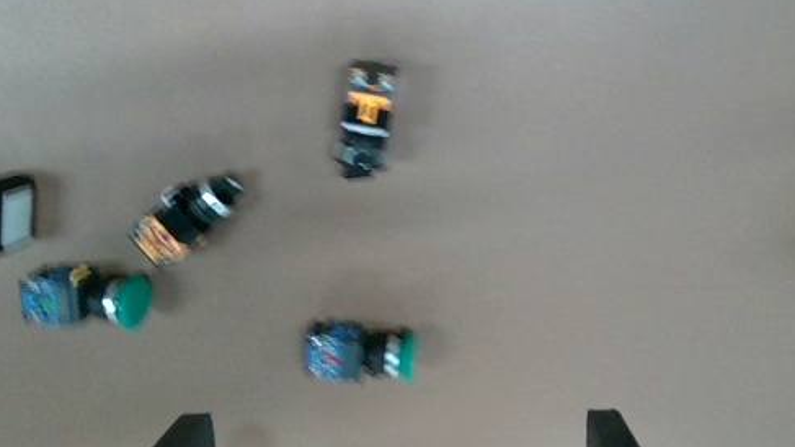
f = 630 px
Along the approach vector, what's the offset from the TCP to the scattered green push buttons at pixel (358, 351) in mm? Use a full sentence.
The scattered green push buttons at pixel (358, 351) lie ahead of the gripper tips, along the gripper axis, by 281 mm.

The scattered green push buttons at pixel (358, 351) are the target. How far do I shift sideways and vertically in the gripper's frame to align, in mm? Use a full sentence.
Aligning the claw with the scattered green push buttons at pixel (358, 351) in the tool frame takes 47 mm to the left and 88 mm down.

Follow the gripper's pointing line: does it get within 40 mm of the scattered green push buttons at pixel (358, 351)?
Nope.

